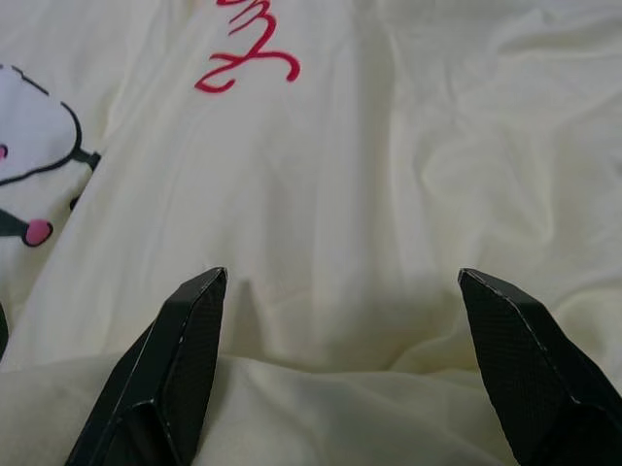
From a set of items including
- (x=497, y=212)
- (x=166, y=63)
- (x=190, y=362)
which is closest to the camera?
(x=190, y=362)

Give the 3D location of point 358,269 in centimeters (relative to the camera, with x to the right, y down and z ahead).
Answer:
(1.6, 1.4, 13.4)

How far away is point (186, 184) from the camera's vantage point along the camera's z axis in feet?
0.516

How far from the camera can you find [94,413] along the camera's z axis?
62 millimetres

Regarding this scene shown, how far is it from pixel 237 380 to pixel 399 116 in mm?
139

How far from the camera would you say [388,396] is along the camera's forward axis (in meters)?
0.096

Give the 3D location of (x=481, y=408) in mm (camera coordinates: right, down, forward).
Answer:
(43, 45, 98)

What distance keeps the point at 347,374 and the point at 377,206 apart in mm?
68

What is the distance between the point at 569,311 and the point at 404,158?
0.277 feet

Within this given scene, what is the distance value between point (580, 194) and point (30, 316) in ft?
0.659

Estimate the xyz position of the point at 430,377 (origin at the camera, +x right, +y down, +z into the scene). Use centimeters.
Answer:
(3.3, 4.1, 10.8)

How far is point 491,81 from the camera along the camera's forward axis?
189mm

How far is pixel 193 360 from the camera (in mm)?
80

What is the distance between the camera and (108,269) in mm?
144

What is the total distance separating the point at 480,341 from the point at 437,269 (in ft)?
0.142

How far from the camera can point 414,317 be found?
12.5 centimetres

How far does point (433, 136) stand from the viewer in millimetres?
180

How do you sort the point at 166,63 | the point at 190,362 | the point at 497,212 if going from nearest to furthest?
the point at 190,362 < the point at 497,212 < the point at 166,63

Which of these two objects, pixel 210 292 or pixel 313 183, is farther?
pixel 313 183

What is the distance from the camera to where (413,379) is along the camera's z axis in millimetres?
103

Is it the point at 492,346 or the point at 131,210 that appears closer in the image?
the point at 492,346

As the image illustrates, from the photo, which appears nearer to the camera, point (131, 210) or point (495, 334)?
point (495, 334)

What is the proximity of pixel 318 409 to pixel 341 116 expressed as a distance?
0.122 meters
